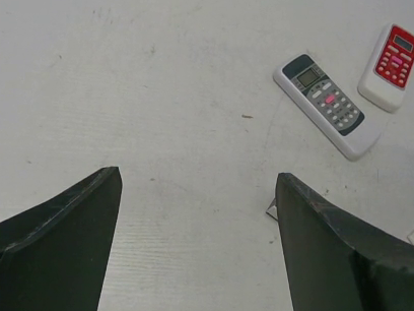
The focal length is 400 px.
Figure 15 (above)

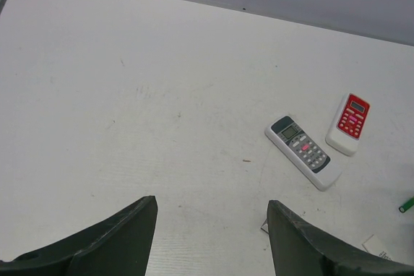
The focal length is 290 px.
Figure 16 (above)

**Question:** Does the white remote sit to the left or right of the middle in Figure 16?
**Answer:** right

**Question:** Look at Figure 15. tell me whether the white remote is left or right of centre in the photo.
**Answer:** right

